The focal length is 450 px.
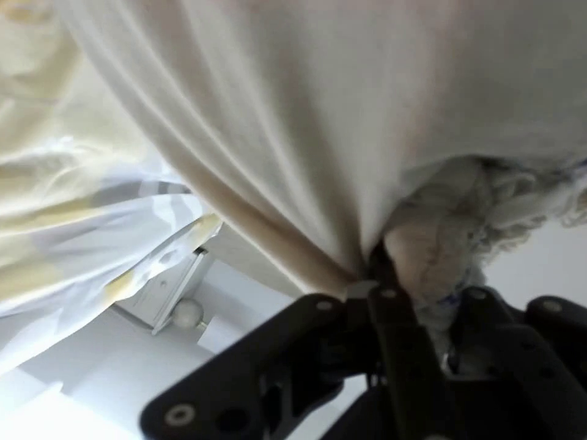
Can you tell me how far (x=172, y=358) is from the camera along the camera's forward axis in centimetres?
167.0

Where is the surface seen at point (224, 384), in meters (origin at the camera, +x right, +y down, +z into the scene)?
(-0.014, 0.033, 0.090)

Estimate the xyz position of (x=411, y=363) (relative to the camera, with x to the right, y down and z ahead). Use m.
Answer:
(0.024, 0.029, 0.088)

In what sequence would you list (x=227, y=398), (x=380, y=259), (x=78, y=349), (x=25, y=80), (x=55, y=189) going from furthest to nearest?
(x=78, y=349), (x=55, y=189), (x=25, y=80), (x=380, y=259), (x=227, y=398)

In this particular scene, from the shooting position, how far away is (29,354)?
0.593m

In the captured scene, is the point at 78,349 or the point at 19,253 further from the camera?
the point at 78,349

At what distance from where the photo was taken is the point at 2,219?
477mm

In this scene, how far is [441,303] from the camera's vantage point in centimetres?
12.4

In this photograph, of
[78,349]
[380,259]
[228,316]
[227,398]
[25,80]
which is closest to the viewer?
[227,398]

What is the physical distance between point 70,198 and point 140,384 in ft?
3.473

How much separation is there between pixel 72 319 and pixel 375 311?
641mm

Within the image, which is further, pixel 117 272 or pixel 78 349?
pixel 78 349

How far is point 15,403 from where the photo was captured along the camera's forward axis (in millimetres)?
1084

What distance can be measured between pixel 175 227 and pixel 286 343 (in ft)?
2.300

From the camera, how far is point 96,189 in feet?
1.856

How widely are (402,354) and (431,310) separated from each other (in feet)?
0.130

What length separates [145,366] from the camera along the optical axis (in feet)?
5.026

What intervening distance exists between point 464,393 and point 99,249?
2.086 feet

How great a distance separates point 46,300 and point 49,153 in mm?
215

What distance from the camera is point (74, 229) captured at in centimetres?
57.9

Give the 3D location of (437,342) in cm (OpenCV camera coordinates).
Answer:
(4.2, 3.6, 12.8)

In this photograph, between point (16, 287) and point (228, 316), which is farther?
point (228, 316)

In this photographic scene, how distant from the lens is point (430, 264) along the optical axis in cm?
12.8
